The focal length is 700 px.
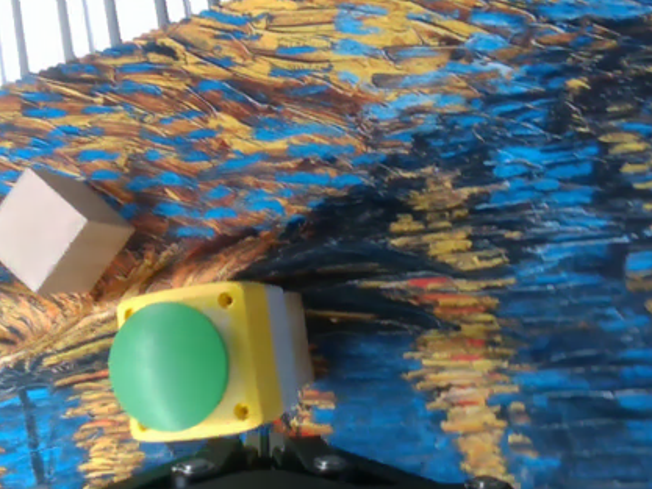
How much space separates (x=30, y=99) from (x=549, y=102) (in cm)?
36.5

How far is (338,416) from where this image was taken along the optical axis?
1.452 feet

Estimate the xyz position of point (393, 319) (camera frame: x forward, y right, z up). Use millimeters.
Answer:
(438, 41, -46)

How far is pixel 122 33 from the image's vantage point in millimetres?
503

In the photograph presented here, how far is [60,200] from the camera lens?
1.433 feet

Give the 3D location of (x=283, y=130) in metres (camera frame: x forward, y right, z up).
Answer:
(0.465, -0.028, 0.075)

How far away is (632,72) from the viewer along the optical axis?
413mm

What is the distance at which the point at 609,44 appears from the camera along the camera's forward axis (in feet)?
1.368

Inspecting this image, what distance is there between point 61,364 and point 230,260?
0.493 feet

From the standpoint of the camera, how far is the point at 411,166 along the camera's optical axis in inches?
17.37

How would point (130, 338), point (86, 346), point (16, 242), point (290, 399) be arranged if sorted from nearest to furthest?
point (130, 338)
point (290, 399)
point (16, 242)
point (86, 346)

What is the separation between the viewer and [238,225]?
469mm

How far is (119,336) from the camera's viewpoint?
0.326 meters

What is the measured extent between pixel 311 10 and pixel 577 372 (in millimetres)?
277

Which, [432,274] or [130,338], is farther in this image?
[432,274]

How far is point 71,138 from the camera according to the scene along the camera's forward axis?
1.666ft

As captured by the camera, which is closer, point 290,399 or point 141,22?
point 290,399

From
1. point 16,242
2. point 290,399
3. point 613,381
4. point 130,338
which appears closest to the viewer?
point 130,338

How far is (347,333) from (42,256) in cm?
19.9

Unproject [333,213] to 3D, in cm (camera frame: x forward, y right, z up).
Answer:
(45.2, 0.5, 2.0)

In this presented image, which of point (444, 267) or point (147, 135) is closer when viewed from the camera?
point (444, 267)

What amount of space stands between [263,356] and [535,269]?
173 mm

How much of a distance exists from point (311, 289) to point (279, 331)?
7.8 cm
